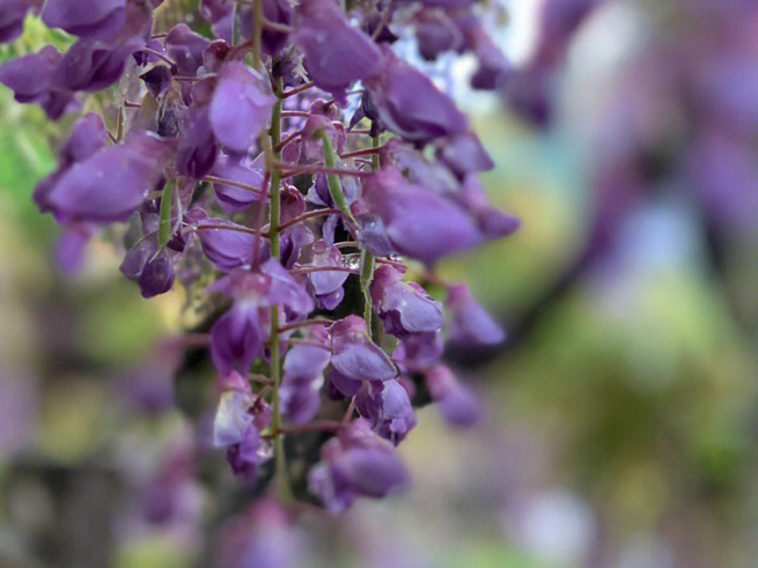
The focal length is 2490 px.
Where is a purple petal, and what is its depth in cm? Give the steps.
Pixel: (109, 179)
Endpoints: (51, 212), (166, 148)
Apparent span = √((166 - 51)² + (212 - 148)²) = 132 px
Actual span ≈ 2.2 cm
Distance = focal length × actual span / apparent span = 2490 × 2.2 / 132 = 41.5 cm
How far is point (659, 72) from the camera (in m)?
0.329
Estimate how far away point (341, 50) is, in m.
0.404
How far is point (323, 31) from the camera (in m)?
0.407
